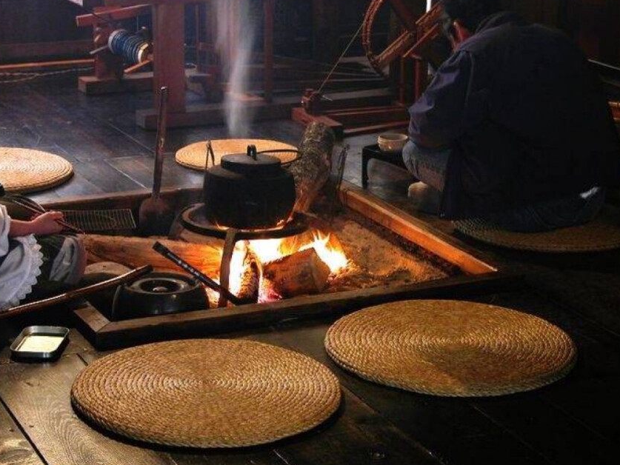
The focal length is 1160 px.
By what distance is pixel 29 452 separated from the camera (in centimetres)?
292

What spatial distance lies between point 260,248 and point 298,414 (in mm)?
1590

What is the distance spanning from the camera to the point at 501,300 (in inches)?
160

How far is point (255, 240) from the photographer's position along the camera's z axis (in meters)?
4.51

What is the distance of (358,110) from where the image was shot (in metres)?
7.06

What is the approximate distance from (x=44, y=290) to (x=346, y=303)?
1.00 m

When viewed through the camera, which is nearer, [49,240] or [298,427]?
[298,427]

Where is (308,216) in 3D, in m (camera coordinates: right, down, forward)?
(-0.01, -0.07, 4.75)

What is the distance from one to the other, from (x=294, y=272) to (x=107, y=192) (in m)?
1.43

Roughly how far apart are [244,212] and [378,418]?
135 cm

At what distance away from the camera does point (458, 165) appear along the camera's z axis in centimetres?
464

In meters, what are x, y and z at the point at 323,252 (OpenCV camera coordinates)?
(0.05, 0.08, 4.66)

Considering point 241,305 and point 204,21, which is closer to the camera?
point 241,305

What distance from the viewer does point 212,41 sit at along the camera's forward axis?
8531mm

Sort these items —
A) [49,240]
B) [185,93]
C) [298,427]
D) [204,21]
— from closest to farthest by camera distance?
[298,427]
[49,240]
[185,93]
[204,21]

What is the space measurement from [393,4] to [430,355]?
3.54m

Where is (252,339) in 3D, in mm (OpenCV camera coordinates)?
(-184, 341, 3689)

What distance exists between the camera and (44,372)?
3.41 meters

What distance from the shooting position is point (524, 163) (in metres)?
4.62

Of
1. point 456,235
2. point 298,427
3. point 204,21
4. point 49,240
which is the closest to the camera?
point 298,427

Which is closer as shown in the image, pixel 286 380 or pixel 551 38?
pixel 286 380

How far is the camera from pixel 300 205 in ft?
16.1

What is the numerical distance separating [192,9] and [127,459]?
21.9 feet
